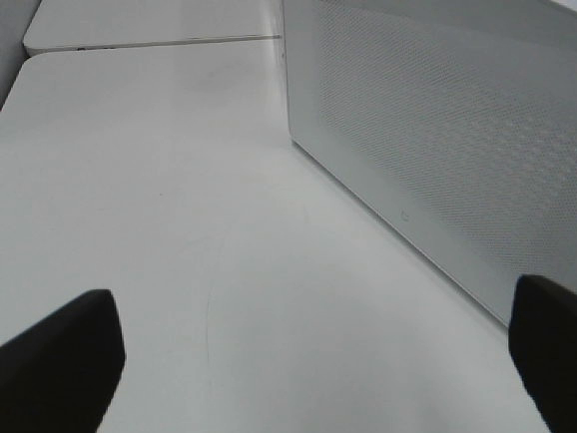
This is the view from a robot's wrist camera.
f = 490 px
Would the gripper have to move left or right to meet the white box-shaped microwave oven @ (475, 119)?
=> Right
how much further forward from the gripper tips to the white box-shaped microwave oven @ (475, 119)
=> 0.212 meters
